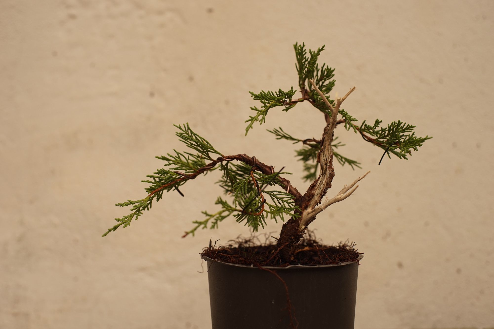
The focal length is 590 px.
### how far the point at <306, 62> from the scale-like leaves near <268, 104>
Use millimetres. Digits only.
57

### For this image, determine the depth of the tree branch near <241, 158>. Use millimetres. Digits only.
419

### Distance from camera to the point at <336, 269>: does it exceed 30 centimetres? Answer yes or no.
yes

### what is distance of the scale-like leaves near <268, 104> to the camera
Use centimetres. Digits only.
40.7

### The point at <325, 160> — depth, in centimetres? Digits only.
42.2

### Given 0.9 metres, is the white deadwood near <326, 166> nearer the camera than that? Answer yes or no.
yes

